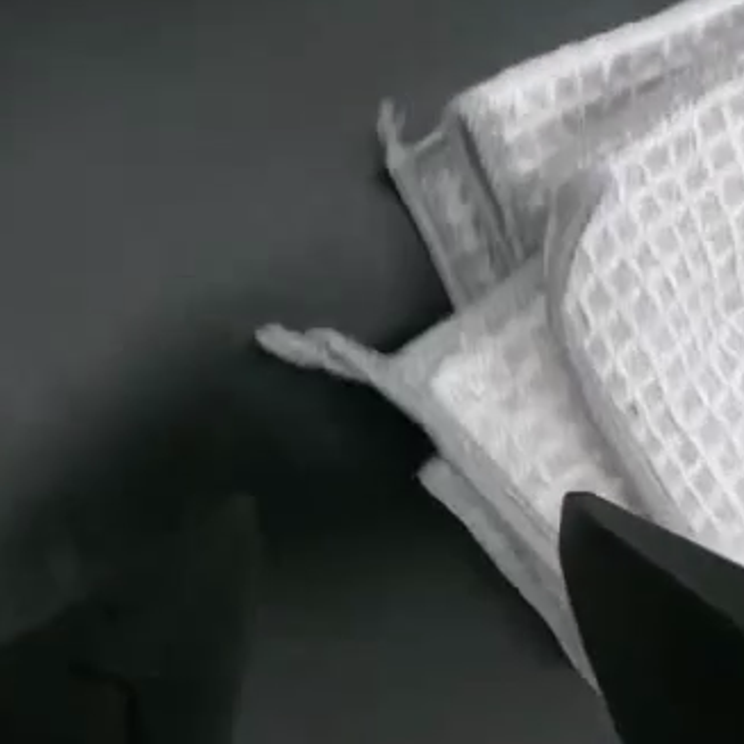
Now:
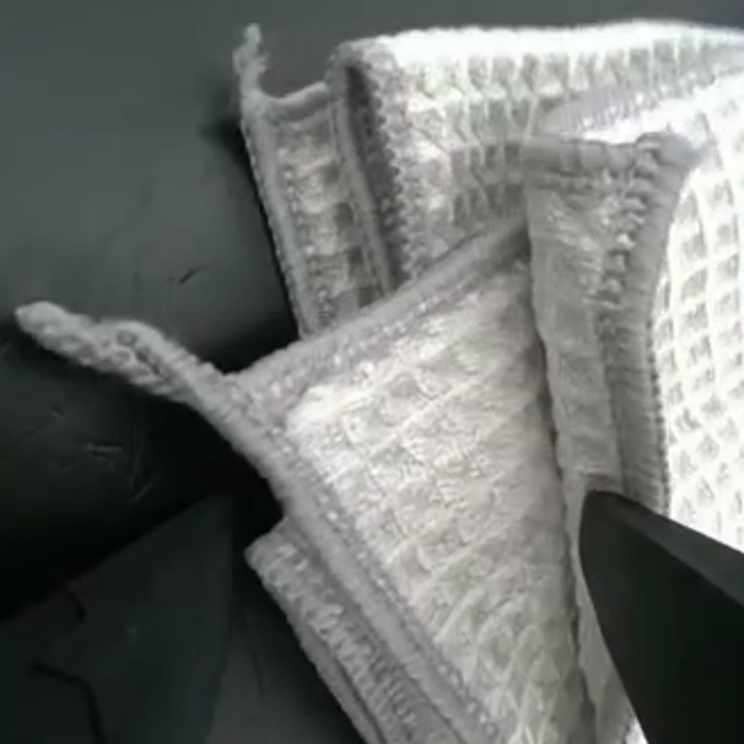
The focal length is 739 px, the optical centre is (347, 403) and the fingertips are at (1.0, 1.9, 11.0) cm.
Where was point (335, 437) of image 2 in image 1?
[465, 393]
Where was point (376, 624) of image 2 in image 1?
[510, 520]
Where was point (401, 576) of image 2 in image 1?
[527, 488]
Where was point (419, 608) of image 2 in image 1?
[543, 508]
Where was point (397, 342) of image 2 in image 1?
[506, 320]
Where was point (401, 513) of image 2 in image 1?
[520, 443]
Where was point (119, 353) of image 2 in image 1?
[319, 355]
